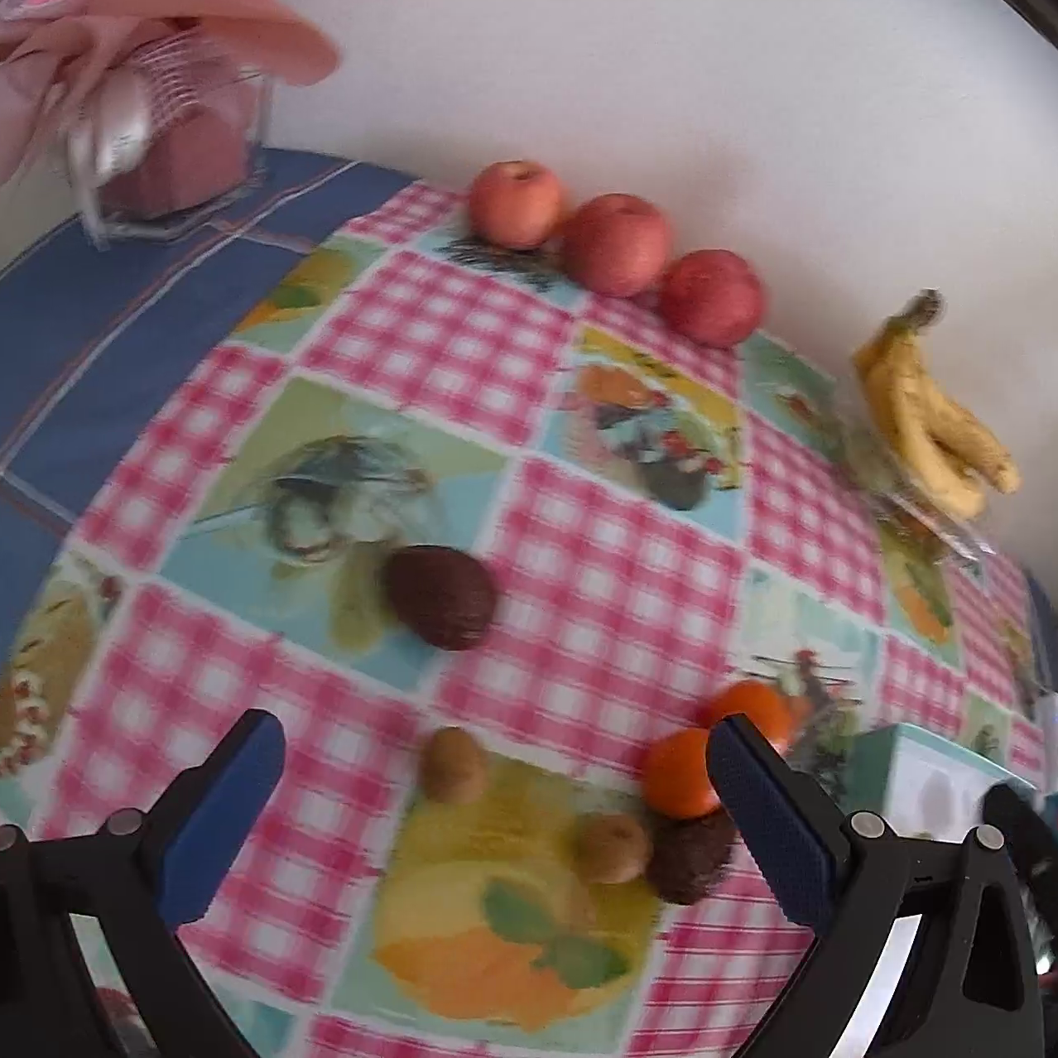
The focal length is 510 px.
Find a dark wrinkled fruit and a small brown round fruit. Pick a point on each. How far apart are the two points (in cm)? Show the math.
Dark wrinkled fruit: pixel (439, 589), depth ≈ 16.8 cm
Small brown round fruit: pixel (452, 768), depth ≈ 15.0 cm
Gap in the image plane ≈ 5.6 cm
Depth gap = 16.8 − 15.0 = 1.8 cm
Straight-line distance = √(gap in the image plane² + depth gap²) = √(5.6² + 1.8²) = 5.9 cm
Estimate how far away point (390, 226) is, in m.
0.289
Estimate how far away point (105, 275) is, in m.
0.225
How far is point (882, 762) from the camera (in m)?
0.186
